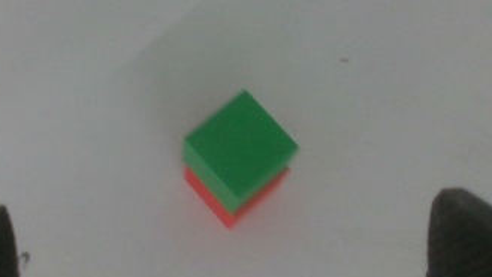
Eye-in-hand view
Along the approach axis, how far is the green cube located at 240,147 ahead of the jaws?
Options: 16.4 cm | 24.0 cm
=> 24.0 cm
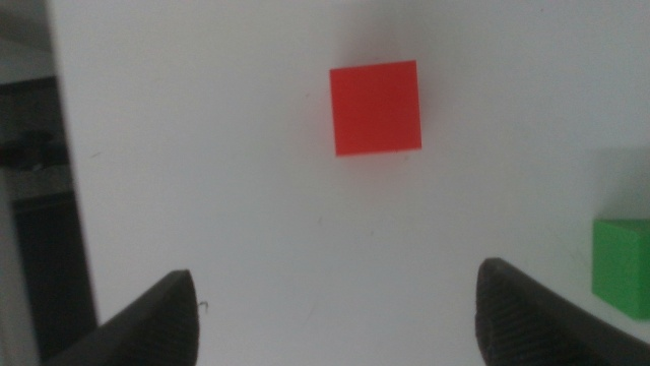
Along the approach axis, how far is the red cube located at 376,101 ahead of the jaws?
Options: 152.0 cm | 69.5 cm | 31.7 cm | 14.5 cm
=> 14.5 cm
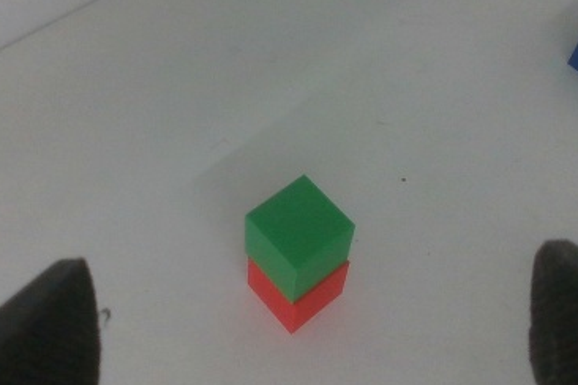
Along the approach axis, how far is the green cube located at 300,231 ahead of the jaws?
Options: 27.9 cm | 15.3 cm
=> 27.9 cm
